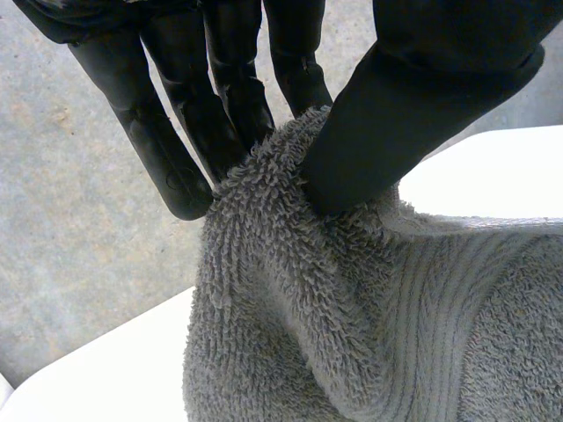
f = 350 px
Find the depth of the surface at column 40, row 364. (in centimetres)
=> Estimated at 67.4 centimetres.
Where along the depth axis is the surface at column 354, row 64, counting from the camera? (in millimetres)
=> 796 millimetres.
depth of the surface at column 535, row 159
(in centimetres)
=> Depth: 62.6 centimetres.
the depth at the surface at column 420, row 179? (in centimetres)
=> About 77.8 centimetres.
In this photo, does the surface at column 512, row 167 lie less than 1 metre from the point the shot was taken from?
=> Yep.
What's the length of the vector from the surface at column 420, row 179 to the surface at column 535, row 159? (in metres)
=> I'd say 0.215 metres.
